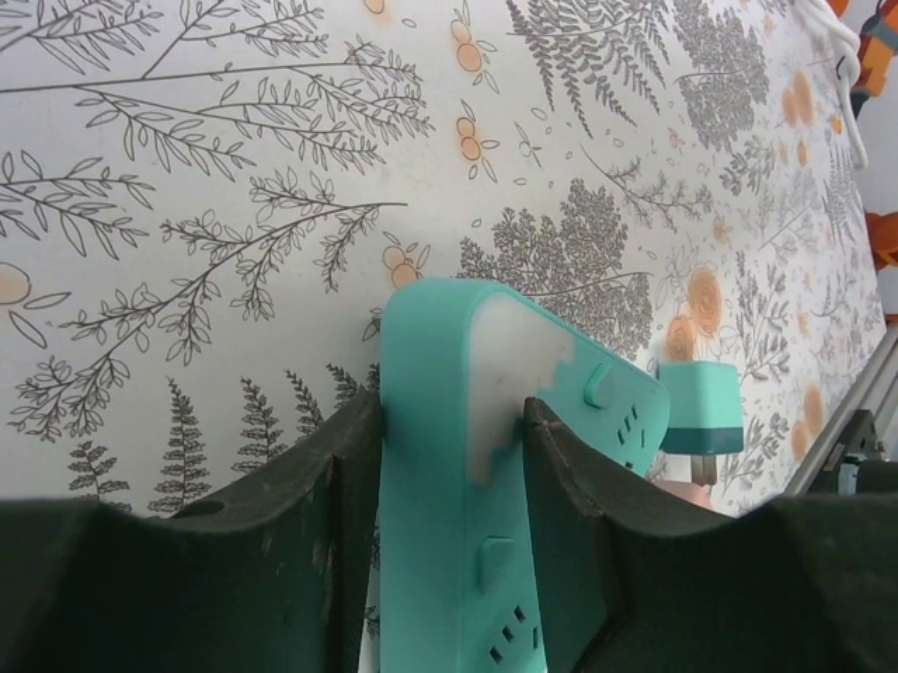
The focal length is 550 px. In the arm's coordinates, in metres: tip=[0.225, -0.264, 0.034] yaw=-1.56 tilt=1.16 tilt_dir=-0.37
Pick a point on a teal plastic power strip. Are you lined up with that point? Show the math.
Teal plastic power strip: pixel (484, 351)
Going straight down, the gripper lands at: (448, 406)
Offset right in the picture ≈ -0.006 m (as if seen from straight overhead; perspective puts the point's pixel right of the landing spot)
Offset up in the picture ≈ 0.013 m
Picture right, in the arm's axes = (cos(yaw), sin(yaw)) = (cos(-1.56), sin(-1.56)) = (0.011, -1.000)
Picture up, in the arm's axes = (-sin(yaw), cos(yaw)) = (1.000, 0.011)
Move = offset right * picture right + offset up * picture up = -0.006 * (0.011, -1.000) + 0.013 * (1.000, 0.011) = (0.013, 0.006) m
Goal = tip + move = (0.225, -0.264) + (0.013, 0.006) = (0.238, -0.258) m
Length of the move = sqrt(0.013^2 + 0.006^2) = 0.014 m
Lined up (within 0.02 m)? 0.014 < 0.02, so yes
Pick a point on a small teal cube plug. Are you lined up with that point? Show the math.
Small teal cube plug: pixel (699, 421)
Going straight down, the gripper lands at: (448, 406)
Offset right in the picture ≈ 0.161 m
Offset up in the picture ≈ -0.005 m
Picture right, in the arm's axes = (cos(yaw), sin(yaw)) = (cos(-1.56), sin(-1.56)) = (0.011, -1.000)
Picture up, in the arm's axes = (-sin(yaw), cos(yaw)) = (1.000, 0.011)
Move = offset right * picture right + offset up * picture up = 0.161 * (0.011, -1.000) + (-0.005) * (1.000, 0.011) = (-0.003, -0.161) m
Goal = tip + move = (0.225, -0.264) + (-0.003, -0.161) = (0.222, -0.425) m
Length of the move = sqrt((-0.003)^2 + (-0.161)^2) = 0.161 m
Lined up (within 0.02 m)? 0.161 >= 0.02, so no
